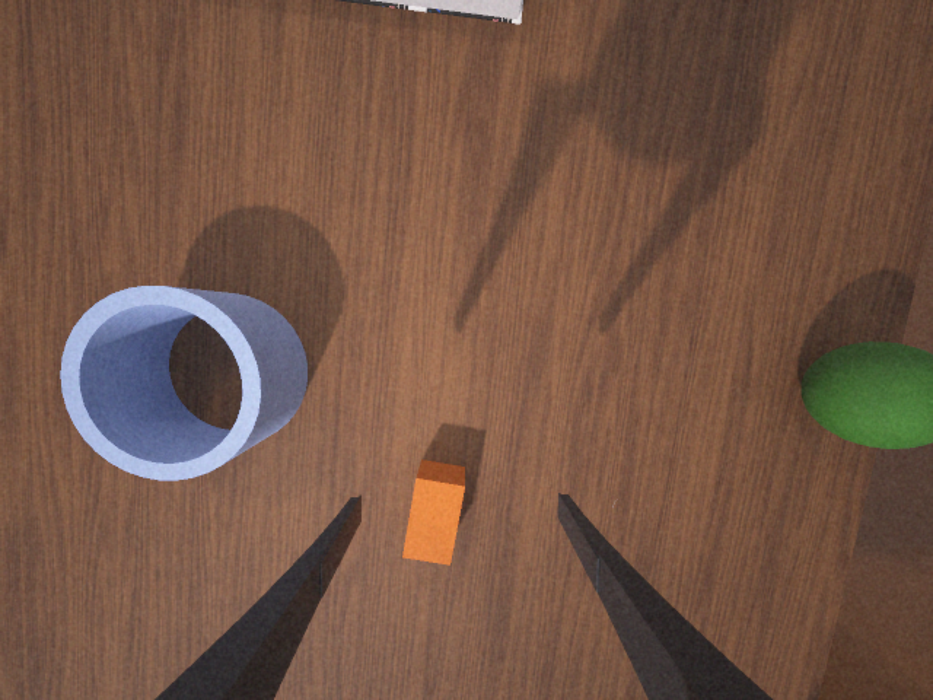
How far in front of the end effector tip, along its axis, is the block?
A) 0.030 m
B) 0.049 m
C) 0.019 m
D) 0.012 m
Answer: B
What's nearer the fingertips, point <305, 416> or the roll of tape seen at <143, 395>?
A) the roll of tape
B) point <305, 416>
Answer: B
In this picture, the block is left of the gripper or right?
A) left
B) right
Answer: A
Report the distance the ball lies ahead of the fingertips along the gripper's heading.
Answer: 0.023 m.
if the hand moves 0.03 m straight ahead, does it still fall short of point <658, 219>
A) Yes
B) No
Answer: A
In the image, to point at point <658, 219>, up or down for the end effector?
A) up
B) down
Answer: A
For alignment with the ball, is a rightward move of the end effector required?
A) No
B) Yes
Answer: B
